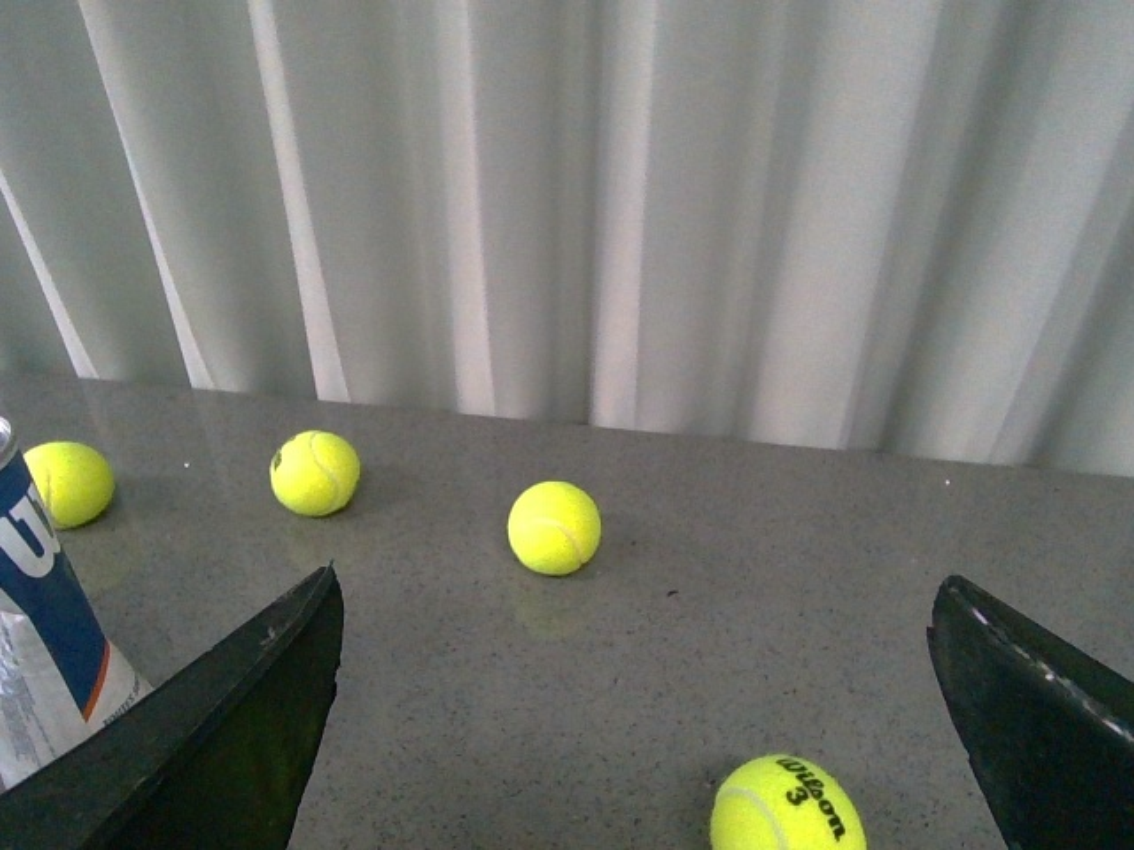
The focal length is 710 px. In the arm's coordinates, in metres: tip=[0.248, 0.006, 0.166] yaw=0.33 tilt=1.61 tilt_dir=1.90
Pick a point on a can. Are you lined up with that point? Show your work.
Can: pixel (45, 604)
Spot straight below the gripper: below the picture
Error right in the picture: about -0.213 m
Error up in the picture: about 0.129 m
Picture right, in the arm's axes = (cos(yaw), sin(yaw)) = (cos(0.33), sin(0.33)) = (0.946, 0.324)
Picture up, in the arm's axes = (-sin(yaw), cos(yaw)) = (-0.324, 0.946)
Move = error right * picture right + error up * picture up = -0.213 * (0.946, 0.324) + 0.129 * (-0.324, 0.946) = (-0.243, 0.053) m
New position = tip + move = (0.248, 0.006) + (-0.243, 0.053) = (0.005, 0.059) m
Length of the move = sqrt((-0.243)^2 + 0.053^2) = 0.249 m
Lined up (within 0.02 m)? 0.249 >= 0.02, so no
